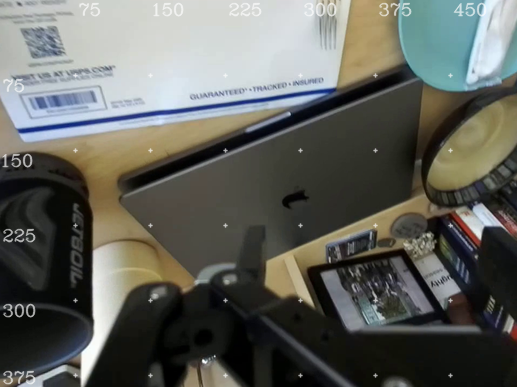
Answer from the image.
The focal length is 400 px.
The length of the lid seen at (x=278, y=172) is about three hundred sixty-eight millimetres.
